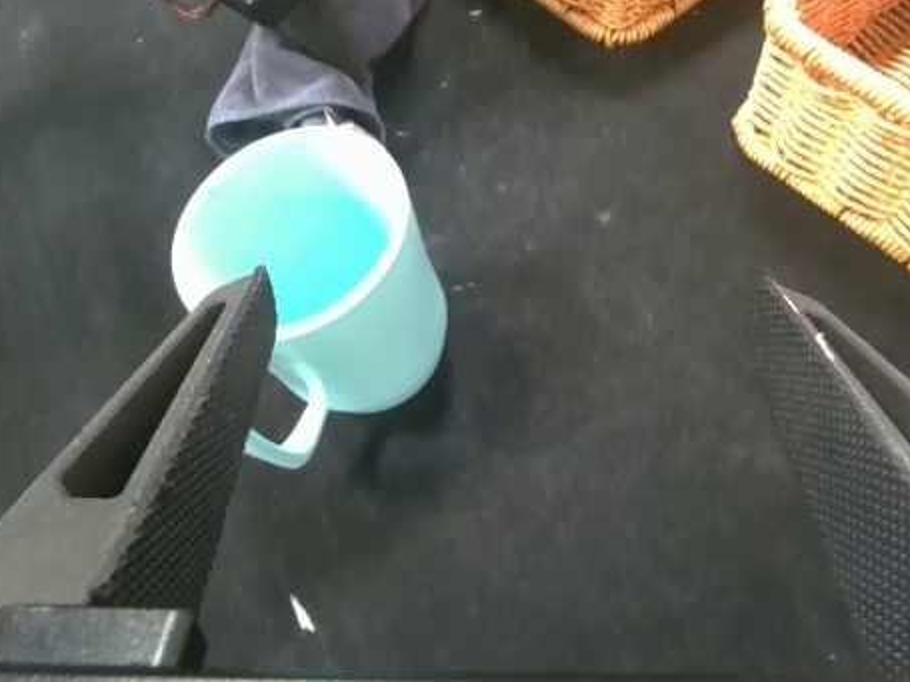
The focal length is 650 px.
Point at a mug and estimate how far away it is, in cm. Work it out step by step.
Position in the image: (299, 211)
Endpoints: (252, 145), (365, 410)
Span in pixels = sqrt((365 - 252)^2 + (410 - 145)^2) = 288 px
Physical span: about 10.5 cm
Distance from the camera = focal length * physical span / span in pixels = 650 * 10.5 / 288 = 23.7 cm
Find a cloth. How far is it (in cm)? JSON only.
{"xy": [303, 75], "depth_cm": 31.3}
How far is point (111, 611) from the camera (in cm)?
6.3
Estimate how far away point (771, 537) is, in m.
0.22
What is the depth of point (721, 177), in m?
0.29
